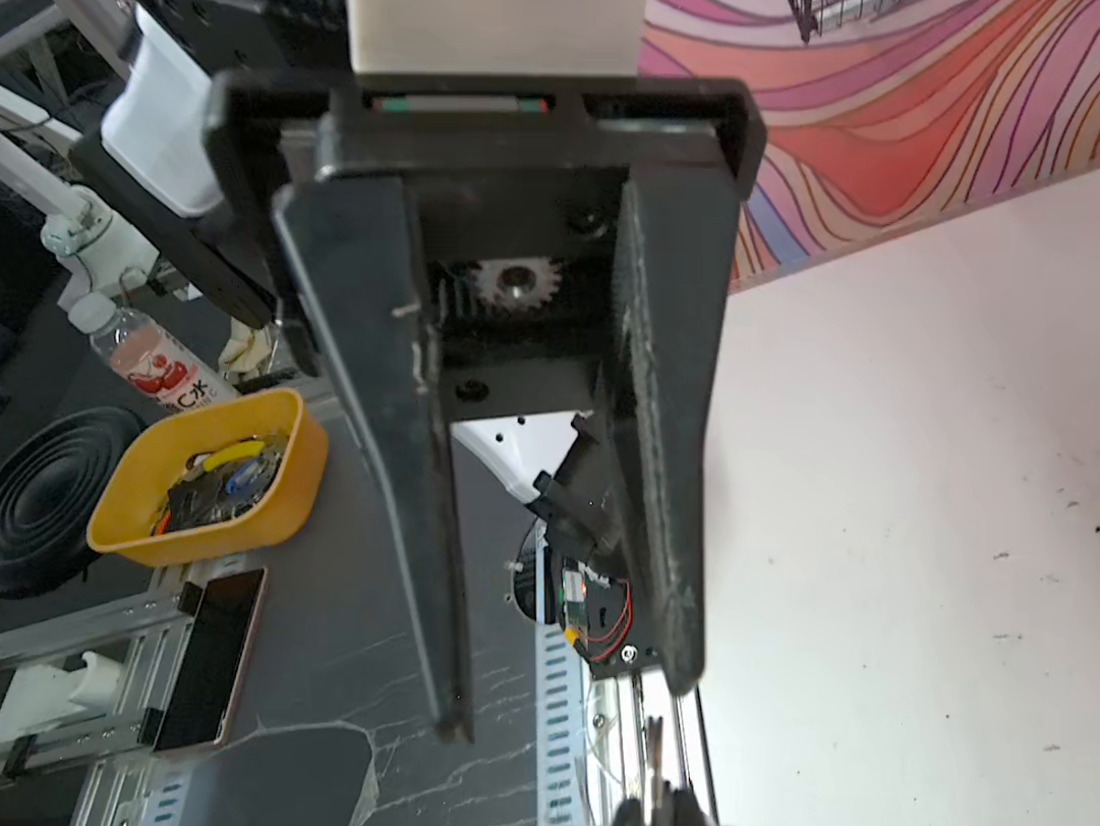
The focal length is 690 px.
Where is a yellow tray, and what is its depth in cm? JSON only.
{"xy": [214, 427], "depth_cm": 78.1}
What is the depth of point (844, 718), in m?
0.472
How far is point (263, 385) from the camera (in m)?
0.884
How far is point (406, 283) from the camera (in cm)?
10.8
